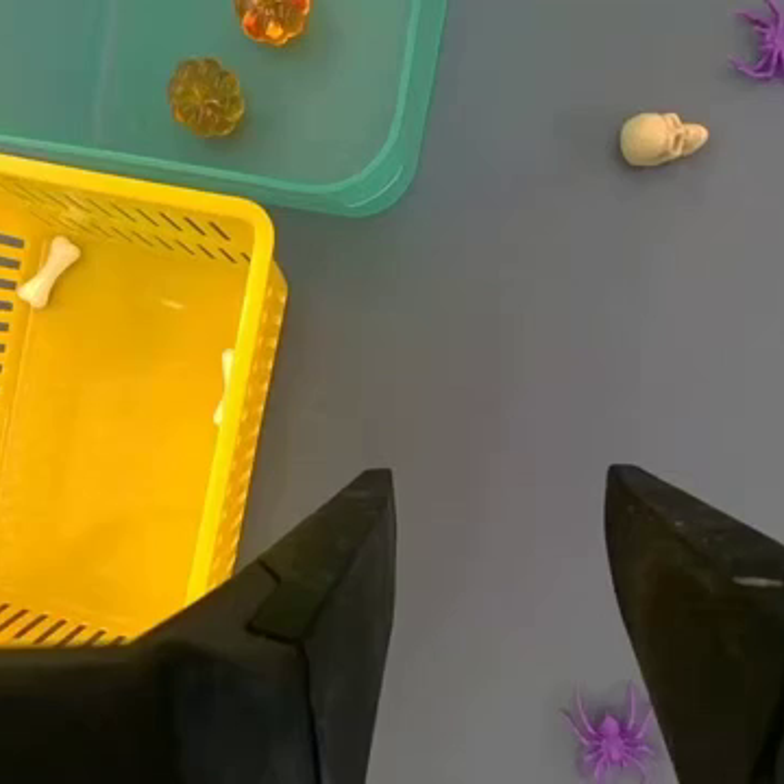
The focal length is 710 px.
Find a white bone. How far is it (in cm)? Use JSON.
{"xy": [46, 271], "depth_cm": 23.3}
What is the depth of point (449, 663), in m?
0.228
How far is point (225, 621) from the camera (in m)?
0.061
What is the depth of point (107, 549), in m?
0.237
